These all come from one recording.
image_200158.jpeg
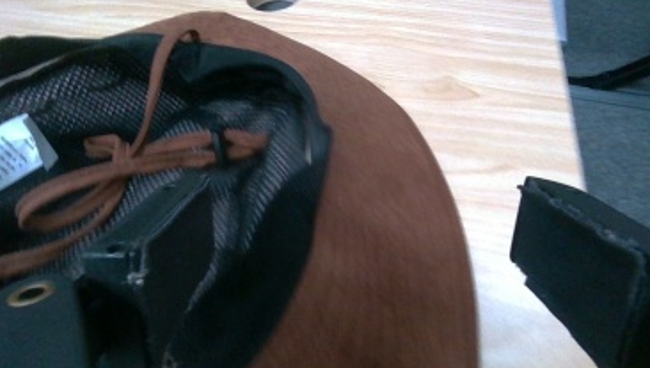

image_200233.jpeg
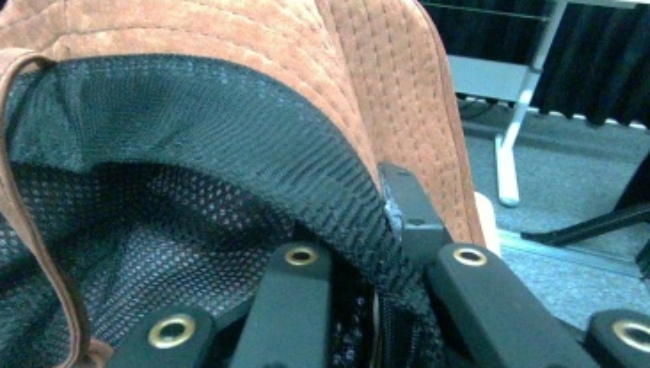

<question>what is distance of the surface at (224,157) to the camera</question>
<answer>3 in</answer>
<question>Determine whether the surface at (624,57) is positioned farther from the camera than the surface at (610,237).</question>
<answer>Yep</answer>
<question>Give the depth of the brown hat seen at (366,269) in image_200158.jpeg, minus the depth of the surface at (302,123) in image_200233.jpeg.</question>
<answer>4 in</answer>
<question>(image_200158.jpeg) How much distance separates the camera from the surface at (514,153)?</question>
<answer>10 in</answer>
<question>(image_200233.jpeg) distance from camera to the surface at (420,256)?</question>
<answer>3 in</answer>
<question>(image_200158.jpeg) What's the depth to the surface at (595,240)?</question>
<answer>3 in</answer>
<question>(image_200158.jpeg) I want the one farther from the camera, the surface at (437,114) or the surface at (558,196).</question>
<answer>The surface at (437,114)</answer>
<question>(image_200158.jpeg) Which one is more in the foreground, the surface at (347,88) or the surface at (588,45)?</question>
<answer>The surface at (347,88)</answer>
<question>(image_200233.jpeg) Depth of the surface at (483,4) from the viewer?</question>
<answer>67 in</answer>
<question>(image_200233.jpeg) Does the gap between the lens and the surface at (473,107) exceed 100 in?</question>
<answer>Nope</answer>
